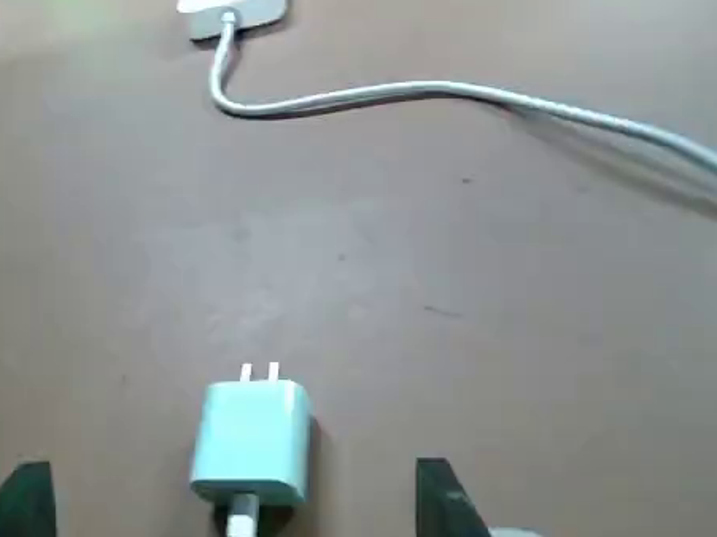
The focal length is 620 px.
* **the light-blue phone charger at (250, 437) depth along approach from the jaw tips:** 77 millimeters
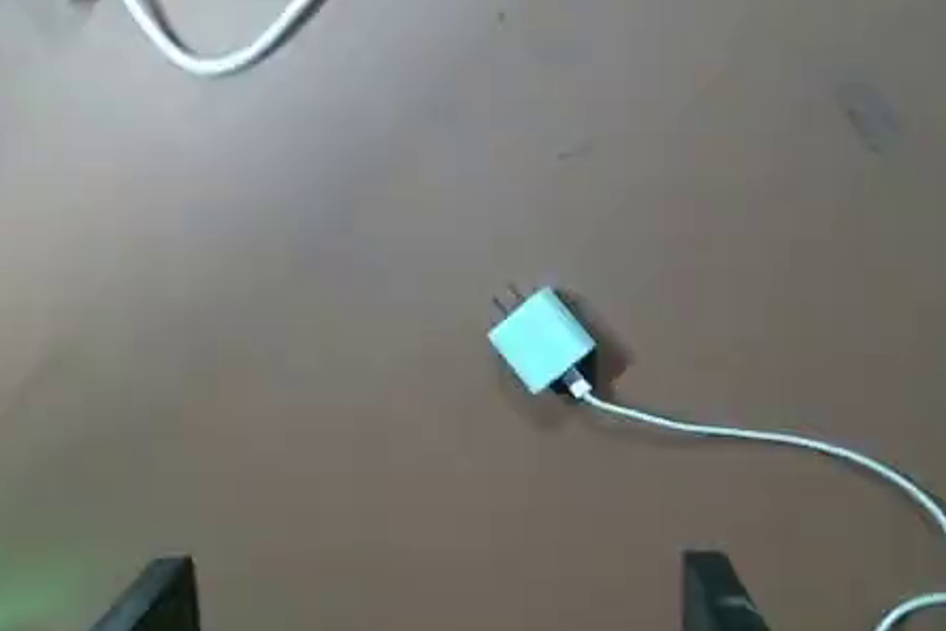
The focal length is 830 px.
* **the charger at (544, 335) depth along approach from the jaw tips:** 289 millimeters
